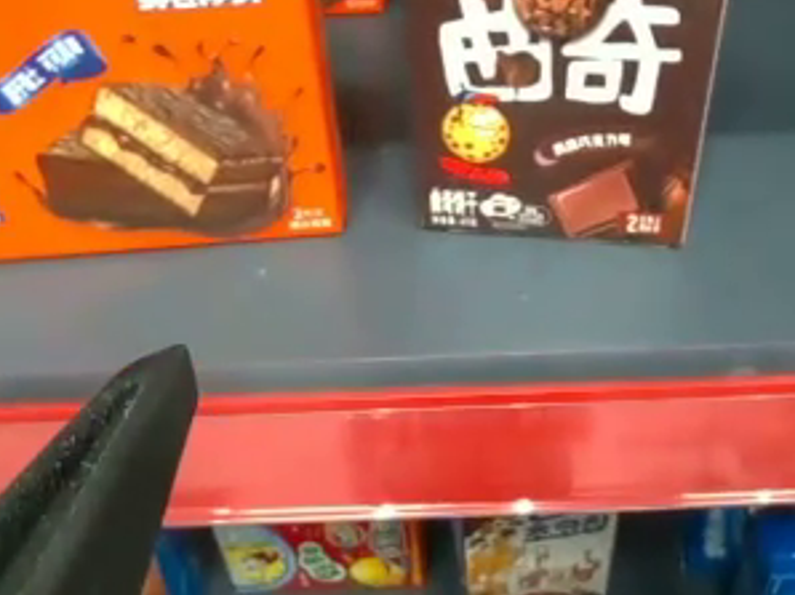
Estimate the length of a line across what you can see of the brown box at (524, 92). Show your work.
Actual size ≈ 8.6 cm
Opposite edges: (414, 92), (708, 92)
Size in pixels = 708 - 414 = 294 px
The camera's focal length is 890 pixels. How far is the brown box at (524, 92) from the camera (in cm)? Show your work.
Distance = focal length * actual size / size in pixels = 890 * 8.6 / 294 = 26.0 cm
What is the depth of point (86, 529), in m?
0.090
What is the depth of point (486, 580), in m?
0.591
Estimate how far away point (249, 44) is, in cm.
25.1
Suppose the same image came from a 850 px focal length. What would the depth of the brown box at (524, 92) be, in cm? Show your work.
Distance = focal length * actual size / size in pixels = 850 * 8.6 / 294 = 24.9 cm
